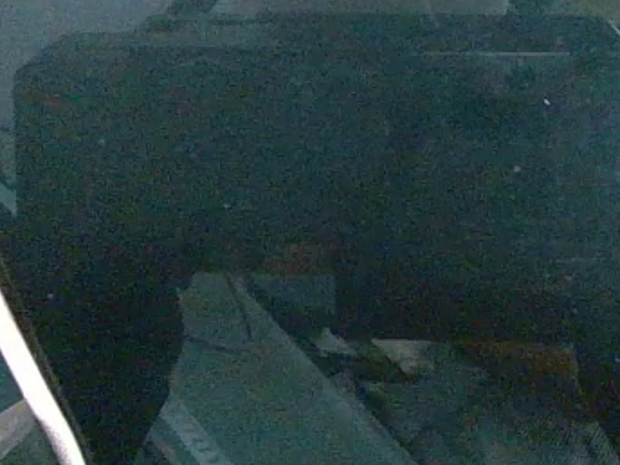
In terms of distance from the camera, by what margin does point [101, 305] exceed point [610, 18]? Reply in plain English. My estimate is 0.8in.
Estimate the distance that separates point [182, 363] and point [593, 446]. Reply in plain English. ~2.0in
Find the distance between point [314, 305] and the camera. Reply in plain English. It's 3.2in away.
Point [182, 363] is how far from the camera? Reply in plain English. I'd say 3.4in.
